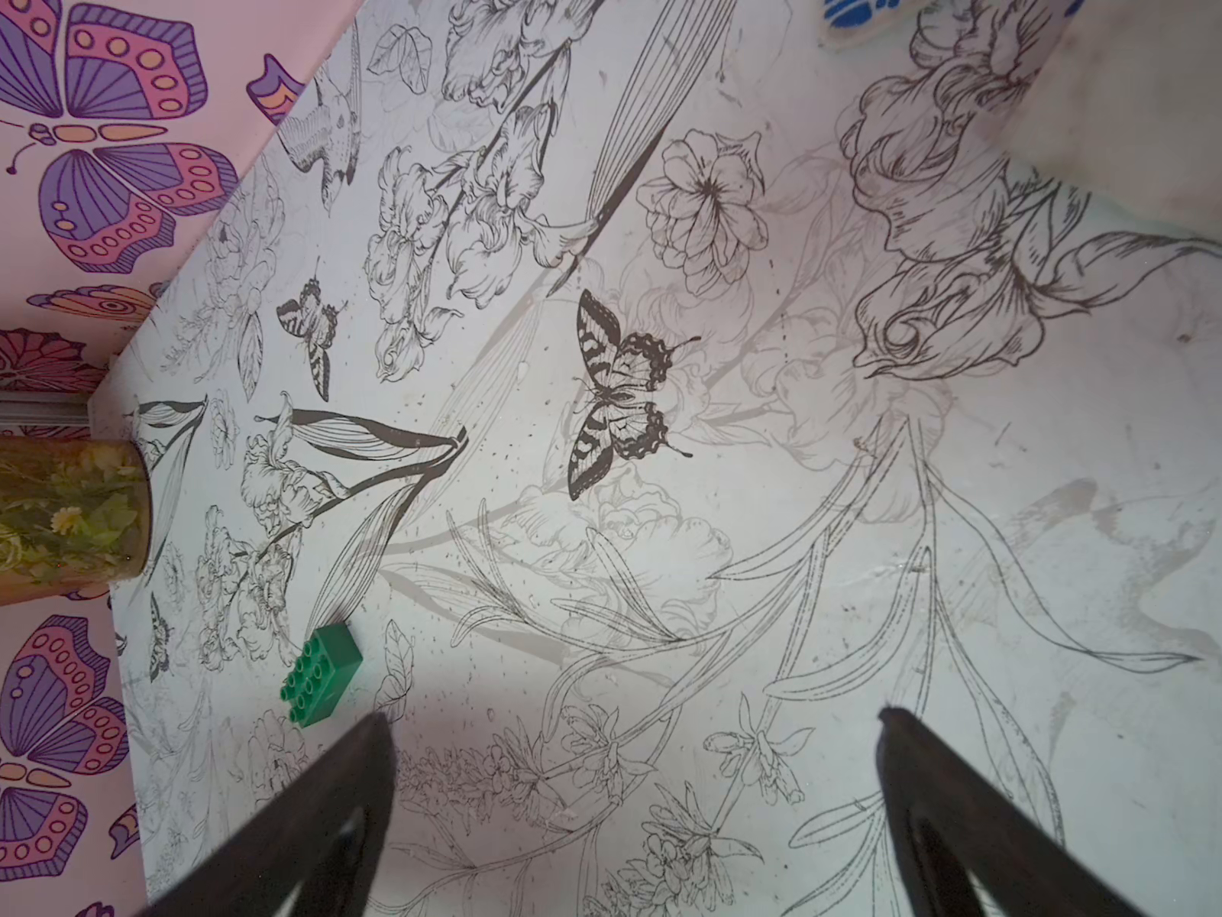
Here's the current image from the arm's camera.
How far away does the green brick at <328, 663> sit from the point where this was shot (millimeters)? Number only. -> 331
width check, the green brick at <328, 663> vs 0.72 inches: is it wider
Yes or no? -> Yes
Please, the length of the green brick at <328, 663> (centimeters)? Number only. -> 6.8
